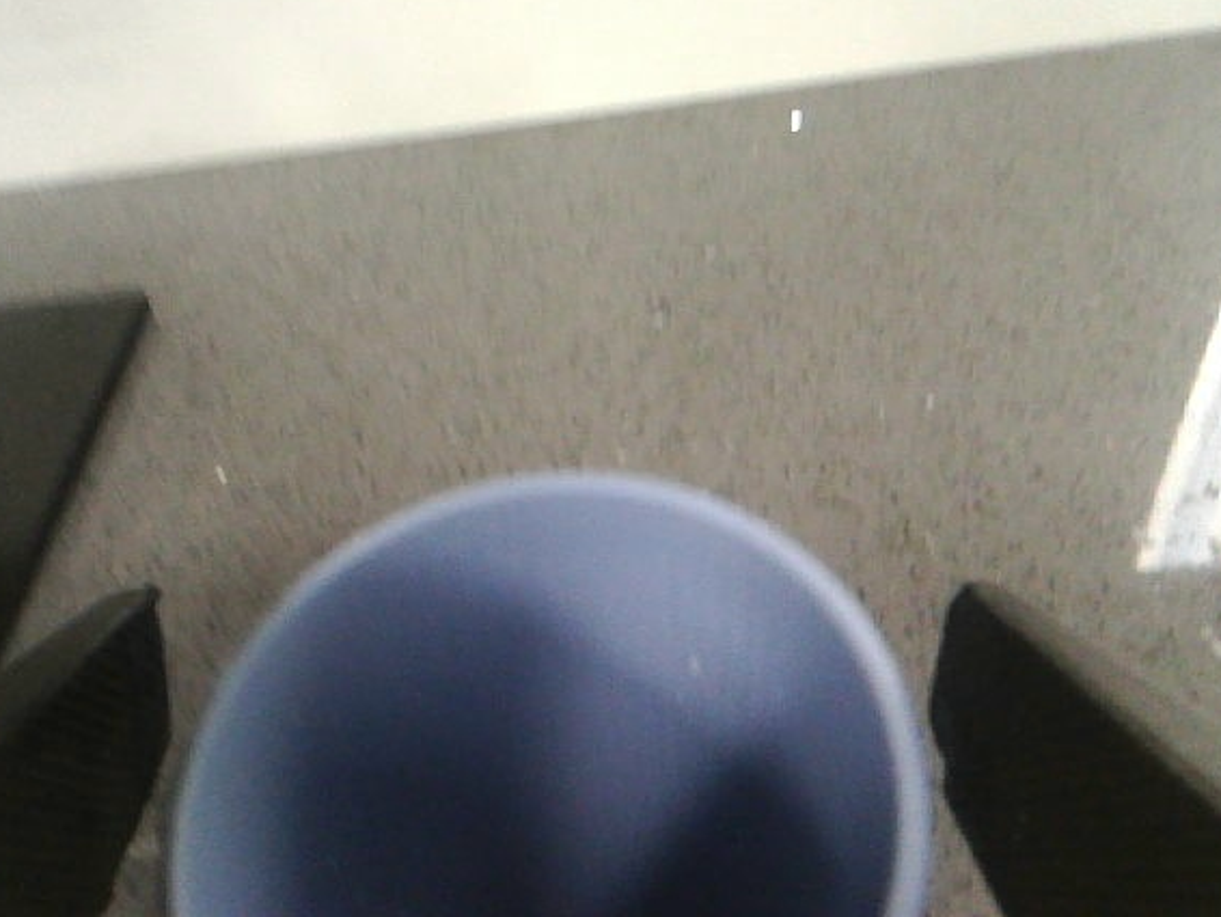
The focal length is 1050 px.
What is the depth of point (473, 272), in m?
0.389
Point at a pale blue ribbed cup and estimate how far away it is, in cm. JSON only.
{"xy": [561, 695], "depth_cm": 15.1}
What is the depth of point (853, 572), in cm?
26.6
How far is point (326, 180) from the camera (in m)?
0.449
